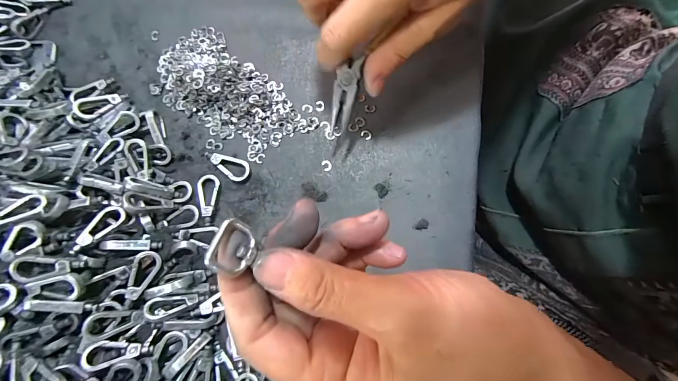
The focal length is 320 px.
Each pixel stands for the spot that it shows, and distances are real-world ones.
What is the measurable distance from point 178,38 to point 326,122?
0.145m

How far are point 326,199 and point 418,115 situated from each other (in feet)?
0.305

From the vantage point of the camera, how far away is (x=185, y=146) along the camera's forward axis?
0.245m

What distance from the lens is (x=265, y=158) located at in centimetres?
23.9

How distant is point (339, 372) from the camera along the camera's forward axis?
4.65 inches

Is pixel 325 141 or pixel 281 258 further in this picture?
pixel 325 141

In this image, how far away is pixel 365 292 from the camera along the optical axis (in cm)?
11.4

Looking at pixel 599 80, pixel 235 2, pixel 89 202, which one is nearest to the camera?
pixel 89 202

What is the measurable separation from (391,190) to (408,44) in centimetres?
9.5

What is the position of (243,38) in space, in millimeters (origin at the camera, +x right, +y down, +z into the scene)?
(-77, -124, 259)

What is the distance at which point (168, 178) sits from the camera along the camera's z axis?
0.237 m

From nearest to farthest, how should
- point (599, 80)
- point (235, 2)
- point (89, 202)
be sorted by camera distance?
point (89, 202) < point (235, 2) < point (599, 80)

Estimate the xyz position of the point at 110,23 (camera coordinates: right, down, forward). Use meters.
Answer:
(-0.196, -0.143, 0.274)

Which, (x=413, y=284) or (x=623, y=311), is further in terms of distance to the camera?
(x=623, y=311)

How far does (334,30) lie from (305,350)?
0.508 feet

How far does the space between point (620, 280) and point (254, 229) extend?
298mm

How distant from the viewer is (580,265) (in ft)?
0.950

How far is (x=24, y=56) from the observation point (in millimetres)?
270

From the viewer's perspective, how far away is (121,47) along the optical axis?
26.9 cm

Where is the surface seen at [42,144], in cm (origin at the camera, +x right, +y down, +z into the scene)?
(-20.9, -3.3, 22.6)

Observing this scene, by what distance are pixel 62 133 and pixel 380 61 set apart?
0.237 meters

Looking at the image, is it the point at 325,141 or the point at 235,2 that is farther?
the point at 235,2

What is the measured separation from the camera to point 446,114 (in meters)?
0.237
